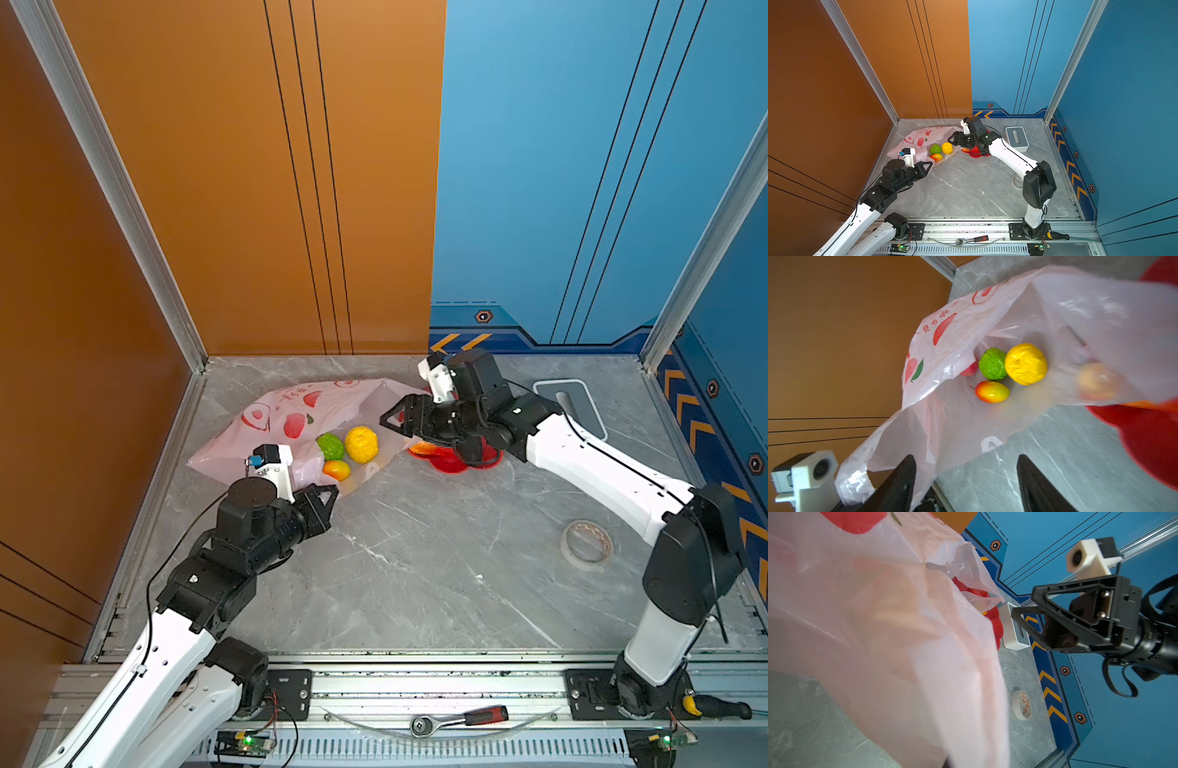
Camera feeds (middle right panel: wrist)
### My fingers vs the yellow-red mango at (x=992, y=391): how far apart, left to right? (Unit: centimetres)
5.3 cm right.

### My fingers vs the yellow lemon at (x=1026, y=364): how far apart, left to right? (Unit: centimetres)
10.6 cm right.

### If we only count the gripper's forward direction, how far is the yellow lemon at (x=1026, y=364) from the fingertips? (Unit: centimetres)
Approximately 17.7 cm.

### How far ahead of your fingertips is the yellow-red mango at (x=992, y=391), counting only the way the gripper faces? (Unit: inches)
Estimated 7.8 in.

